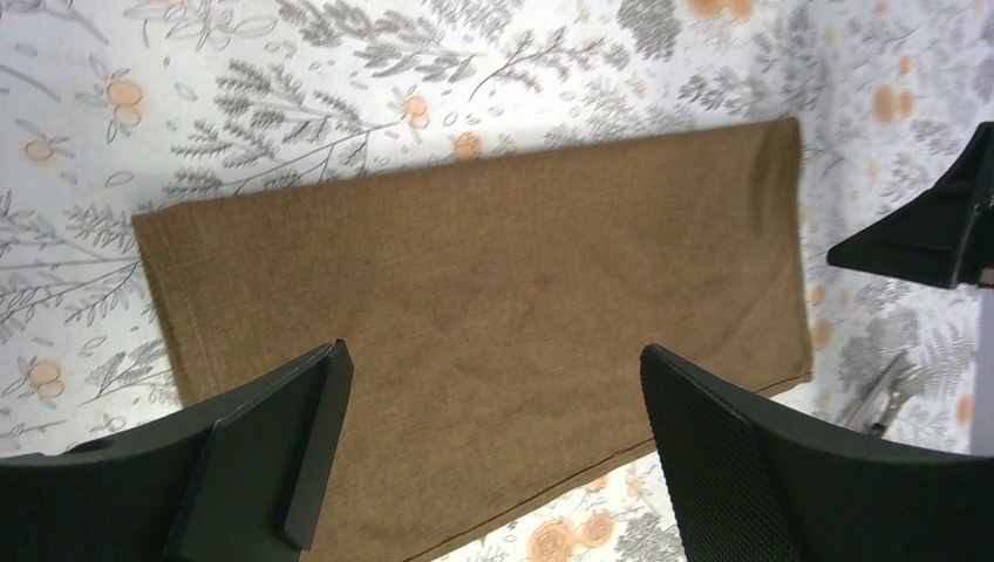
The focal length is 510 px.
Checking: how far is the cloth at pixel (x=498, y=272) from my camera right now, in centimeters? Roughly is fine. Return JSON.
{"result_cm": 32}
